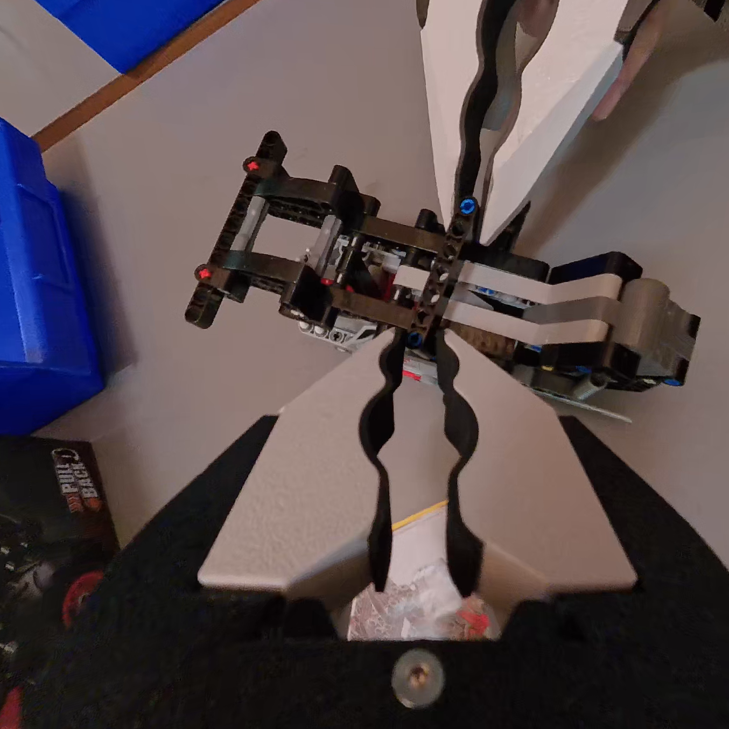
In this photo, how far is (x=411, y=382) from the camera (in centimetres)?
23.5

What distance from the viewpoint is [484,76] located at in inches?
5.35

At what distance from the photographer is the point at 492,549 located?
0.065m

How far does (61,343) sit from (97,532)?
111mm

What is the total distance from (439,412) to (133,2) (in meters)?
0.379

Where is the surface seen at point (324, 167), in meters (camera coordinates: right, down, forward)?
(-0.022, -0.129, 0.295)

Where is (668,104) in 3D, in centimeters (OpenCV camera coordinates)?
(16.6, -14.1, 21.9)

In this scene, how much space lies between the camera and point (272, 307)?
282 mm

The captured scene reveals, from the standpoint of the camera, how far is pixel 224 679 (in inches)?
2.02

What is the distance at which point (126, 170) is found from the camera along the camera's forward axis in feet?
1.194

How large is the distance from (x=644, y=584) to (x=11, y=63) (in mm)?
622

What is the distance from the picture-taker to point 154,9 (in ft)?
1.199

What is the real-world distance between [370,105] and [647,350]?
254mm

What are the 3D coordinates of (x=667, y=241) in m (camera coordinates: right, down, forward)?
(0.154, -0.062, 0.202)

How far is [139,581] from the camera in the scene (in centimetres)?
6.8

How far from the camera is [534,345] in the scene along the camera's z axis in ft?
0.490
